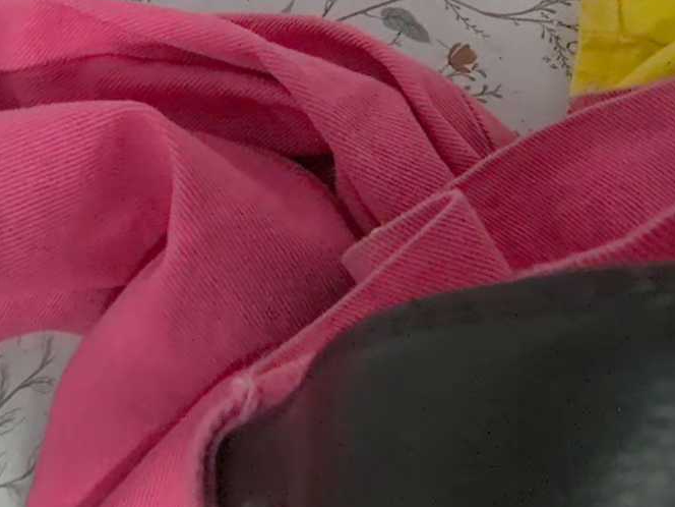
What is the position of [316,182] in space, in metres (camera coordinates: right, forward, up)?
(-0.009, 0.241, 0.025)

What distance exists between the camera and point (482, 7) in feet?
0.89

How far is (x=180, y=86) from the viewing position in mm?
235

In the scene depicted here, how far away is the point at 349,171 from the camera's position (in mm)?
220

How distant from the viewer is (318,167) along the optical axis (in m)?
0.25

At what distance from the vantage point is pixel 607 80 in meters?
0.26

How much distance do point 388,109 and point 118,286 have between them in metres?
0.11

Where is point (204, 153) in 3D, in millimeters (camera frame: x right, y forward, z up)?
(-41, 201, 29)

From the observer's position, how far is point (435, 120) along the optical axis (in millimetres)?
232

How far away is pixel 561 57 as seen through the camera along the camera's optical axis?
269mm

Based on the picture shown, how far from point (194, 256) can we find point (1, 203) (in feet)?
0.18

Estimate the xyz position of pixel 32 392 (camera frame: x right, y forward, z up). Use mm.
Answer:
(-113, 256, -46)

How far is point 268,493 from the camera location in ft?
0.32

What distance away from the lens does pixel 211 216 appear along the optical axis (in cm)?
19.7

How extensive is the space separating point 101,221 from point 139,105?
3.4 centimetres

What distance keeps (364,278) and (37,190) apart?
9.4 centimetres
